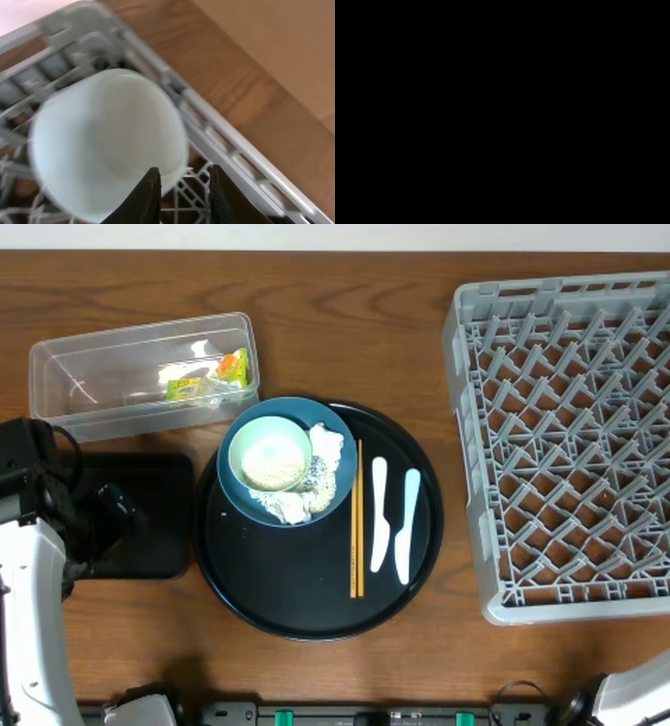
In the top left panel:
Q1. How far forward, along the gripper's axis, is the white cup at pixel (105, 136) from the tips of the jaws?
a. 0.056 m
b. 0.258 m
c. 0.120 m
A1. a

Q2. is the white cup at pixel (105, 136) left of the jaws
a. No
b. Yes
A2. b

